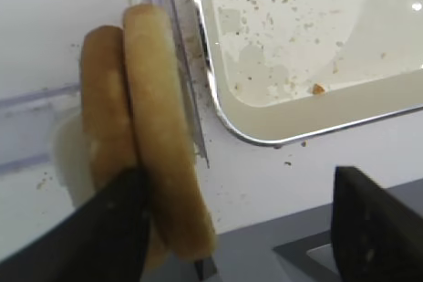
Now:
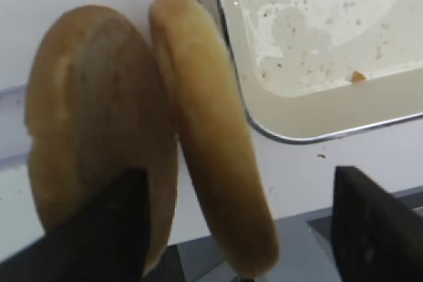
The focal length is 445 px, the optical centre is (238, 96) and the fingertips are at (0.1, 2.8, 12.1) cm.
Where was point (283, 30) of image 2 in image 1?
[252, 47]
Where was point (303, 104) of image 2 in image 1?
[271, 113]
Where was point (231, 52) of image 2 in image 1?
[209, 64]
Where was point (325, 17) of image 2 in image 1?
[289, 36]
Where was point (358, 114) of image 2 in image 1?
[319, 120]
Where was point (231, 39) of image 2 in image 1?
[209, 54]
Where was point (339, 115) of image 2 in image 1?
[302, 121]
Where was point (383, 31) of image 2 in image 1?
[338, 48]
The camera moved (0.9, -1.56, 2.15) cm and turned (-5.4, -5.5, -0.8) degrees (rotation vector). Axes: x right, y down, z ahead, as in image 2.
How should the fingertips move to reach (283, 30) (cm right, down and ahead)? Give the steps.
In image 1: (252, 47)
Lens distortion: small
Without the rotation = (252, 47) rotated by (5.4, 5.5, 0.8) degrees = (297, 4)
Parallax in y = 4 − 30 = -26 px
Pixels from centre = 4 − 96 = -92 px
Depth = (focal length × move down − pixels from centre × move ahead) / parallax = (445 × (-1.56) − (-92) × 2.15) / (-26) = (-694.2 − (-197.8)) / (-26) = -496.4 / (-26) = 19.1 cm
Right of the camera = (x − centre x) × depth / focal length = (283 − 238) × 19.1 / 445 = 1.9 cm
Down from the camera = (y − centre y) × depth / focal length = (30 − 96) × 19.1 / 445 = -2.8 cm
From the fingertips = (right, down, depth) − fingertips = (1.9, -2.8, 19.1) − (0.1, 2.8, 12.1) = (1.8, -5.6, 7.0) cm
Between the fingers? no
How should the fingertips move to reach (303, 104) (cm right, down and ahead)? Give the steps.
In image 1: (271, 113)
Lens distortion: small
Without the rotation = (271, 113) rotated by (5.4, 5.5, 0.8) degrees = (315, 72)
Parallax in y = 72 − 104 = -32 px
Pixels from centre = 72 − 96 = -24 px
Depth = (focal length × move down − pixels from centre × move ahead) / parallax = (445 × (-1.56) − (-24) × 2.15) / (-32) = (-694.2 − (-51.6)) / (-32) = -642.6 / (-32) = 20.1 cm
Right of the camera = (x − centre x) × depth / focal length = (303 − 238) × 20.1 / 445 = 2.9 cm
Down from the camera = (y − centre y) × depth / focal length = (104 − 96) × 20.1 / 445 = 0.4 cm
From the fingertips = (right, down, depth) − fingertips = (2.9, 0.4, 20.1) − (0.1, 2.8, 12.1) = (2.8, -2.4, 8.0) cm
Between the fingers? no
